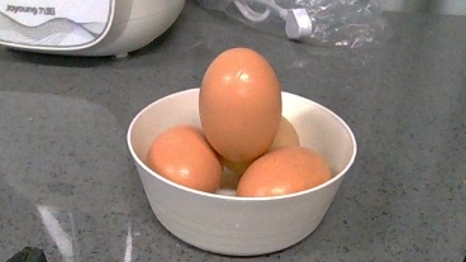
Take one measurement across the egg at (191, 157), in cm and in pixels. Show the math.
Real size ≈ 4.0 cm
Endpoints: (155, 139), (220, 172)
Apparent size = √((220 − 155)² + (172 − 139)²) = 73 px
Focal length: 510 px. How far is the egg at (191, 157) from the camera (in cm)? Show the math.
Distance = focal length × real size ÷ apparent size = 510 × 4.0 ÷ 73 = 27.9 cm
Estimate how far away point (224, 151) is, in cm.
26.1
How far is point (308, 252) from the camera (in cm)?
25.7
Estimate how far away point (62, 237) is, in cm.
26.3
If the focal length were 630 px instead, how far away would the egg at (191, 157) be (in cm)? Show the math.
Distance = focal length × real size ÷ apparent size = 630 × 4.0 ÷ 73 = 34.5 cm
